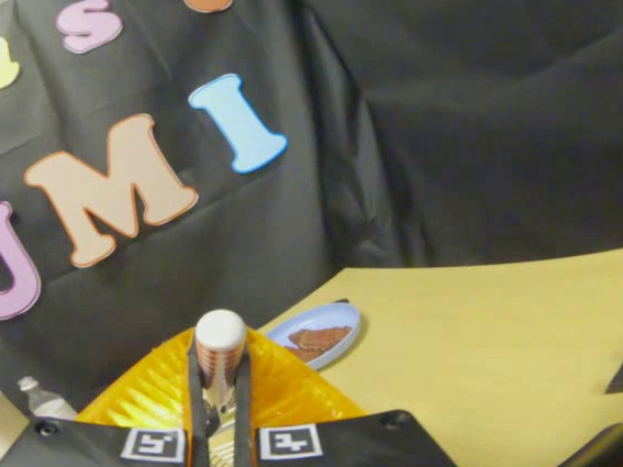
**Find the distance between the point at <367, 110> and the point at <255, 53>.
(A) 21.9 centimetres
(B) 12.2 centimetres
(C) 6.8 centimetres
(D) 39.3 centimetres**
D

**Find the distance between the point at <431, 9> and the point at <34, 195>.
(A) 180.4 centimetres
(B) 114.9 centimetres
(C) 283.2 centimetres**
B

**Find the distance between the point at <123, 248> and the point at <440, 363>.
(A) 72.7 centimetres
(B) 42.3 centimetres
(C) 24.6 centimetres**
A

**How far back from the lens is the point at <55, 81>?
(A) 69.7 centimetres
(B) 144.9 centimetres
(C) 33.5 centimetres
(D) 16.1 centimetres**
A

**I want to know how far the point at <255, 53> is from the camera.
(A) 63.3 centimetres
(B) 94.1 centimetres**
B

